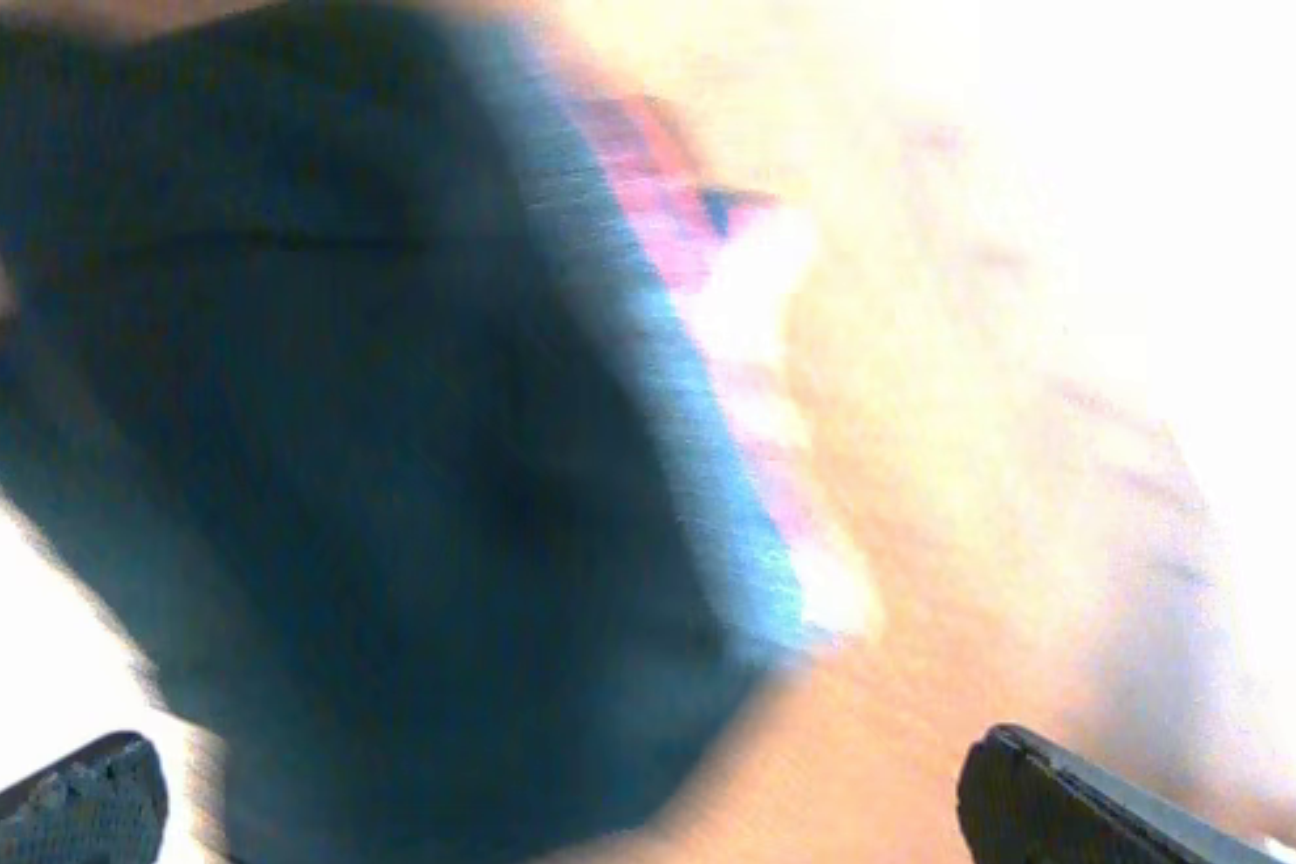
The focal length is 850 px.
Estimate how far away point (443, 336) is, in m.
0.21
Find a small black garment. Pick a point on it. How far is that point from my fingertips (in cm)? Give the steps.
Where the fingertips would meet: at (557, 772), depth ≈ 9.5 cm
Small black garment: at (336, 299), depth ≈ 20.4 cm
Forward = object depth − fingertip depth = 20.4 − 9.5 = 10.9 cm
Right of the fingertips ≈ -5.4 cm
Down from the fingertips ≈ -7.5 cm
Total distance = √(forward² + right² + down²) = √(10.9² + (-5.4)² + (-7.5)²) = 14.3 cm
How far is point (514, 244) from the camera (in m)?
0.22
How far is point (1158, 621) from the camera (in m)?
0.62
